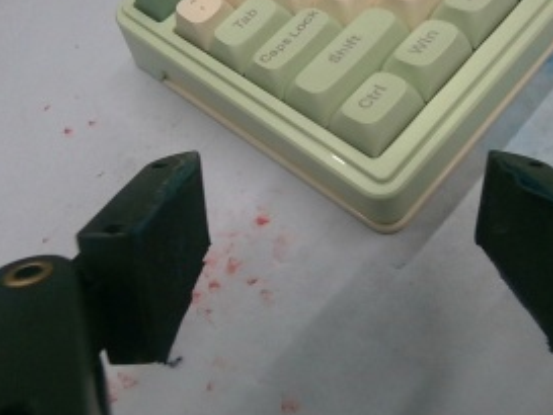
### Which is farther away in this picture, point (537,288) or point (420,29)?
point (420,29)

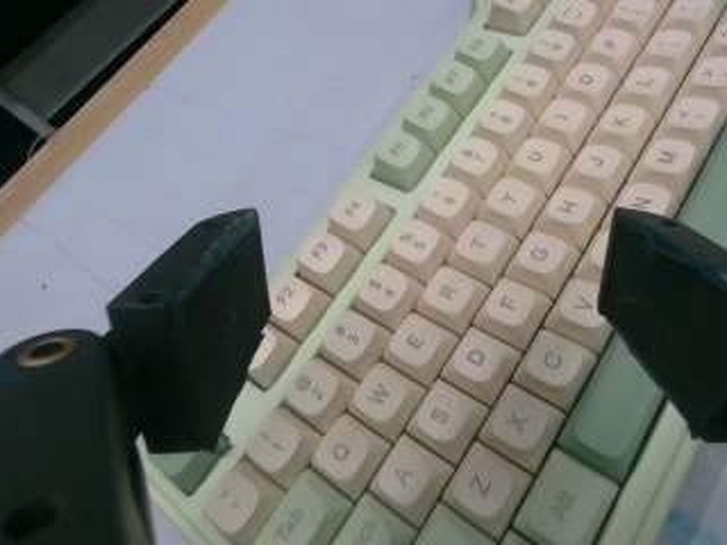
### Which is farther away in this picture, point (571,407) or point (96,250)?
point (96,250)

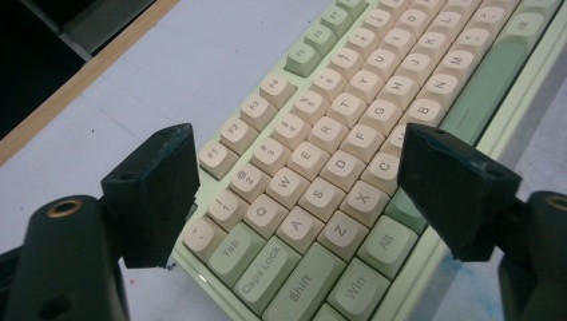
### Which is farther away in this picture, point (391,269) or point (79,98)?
point (79,98)

